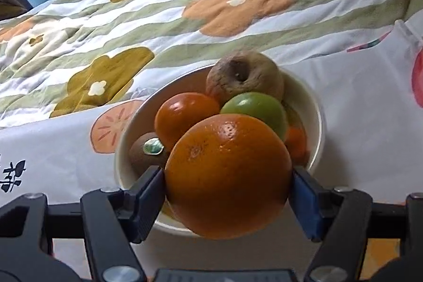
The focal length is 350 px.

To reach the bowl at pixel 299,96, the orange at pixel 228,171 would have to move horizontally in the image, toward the right.
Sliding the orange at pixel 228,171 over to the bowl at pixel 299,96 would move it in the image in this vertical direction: up.
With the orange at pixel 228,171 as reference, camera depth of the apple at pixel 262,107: farther.
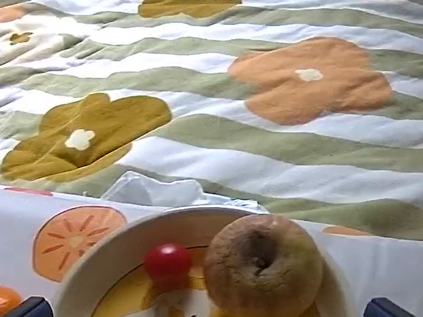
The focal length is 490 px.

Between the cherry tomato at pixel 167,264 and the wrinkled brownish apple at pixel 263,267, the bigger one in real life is the wrinkled brownish apple.
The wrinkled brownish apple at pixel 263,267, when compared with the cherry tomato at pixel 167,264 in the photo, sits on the right.
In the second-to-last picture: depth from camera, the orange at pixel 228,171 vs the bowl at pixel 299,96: closer
